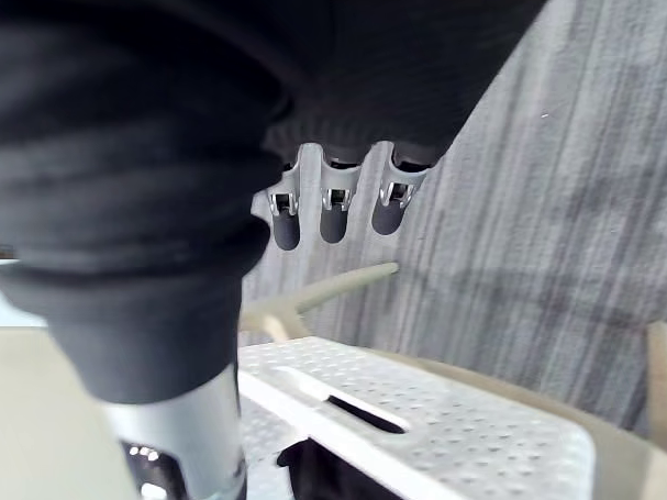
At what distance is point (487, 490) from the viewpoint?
111mm

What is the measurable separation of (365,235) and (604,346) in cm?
44.1

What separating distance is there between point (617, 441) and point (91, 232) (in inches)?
10.21

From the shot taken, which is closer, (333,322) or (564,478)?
(564,478)

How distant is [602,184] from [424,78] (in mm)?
539

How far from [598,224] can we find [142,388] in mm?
583

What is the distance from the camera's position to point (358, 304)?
0.757 meters

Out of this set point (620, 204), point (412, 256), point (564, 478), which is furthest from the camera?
point (412, 256)

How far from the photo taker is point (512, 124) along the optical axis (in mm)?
536

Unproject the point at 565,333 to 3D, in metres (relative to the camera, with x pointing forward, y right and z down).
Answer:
(0.502, 0.347, 0.126)

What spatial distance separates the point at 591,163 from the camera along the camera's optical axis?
0.476 metres

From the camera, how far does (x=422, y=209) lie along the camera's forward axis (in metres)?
0.640

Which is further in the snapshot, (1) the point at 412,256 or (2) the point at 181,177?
(1) the point at 412,256

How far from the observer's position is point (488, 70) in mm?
71

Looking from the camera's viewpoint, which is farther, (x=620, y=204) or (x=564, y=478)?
(x=620, y=204)

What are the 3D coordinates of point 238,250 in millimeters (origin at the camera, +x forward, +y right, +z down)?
(62, -18, 0)

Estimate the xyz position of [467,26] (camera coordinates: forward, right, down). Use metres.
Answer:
(0.056, 0.022, -0.037)

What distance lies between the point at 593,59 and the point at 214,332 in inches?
24.42

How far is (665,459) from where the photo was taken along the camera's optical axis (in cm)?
17.2

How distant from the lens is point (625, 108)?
1.478 ft

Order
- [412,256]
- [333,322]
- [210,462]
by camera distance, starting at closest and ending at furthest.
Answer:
[210,462] < [412,256] < [333,322]

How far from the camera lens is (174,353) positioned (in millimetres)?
59
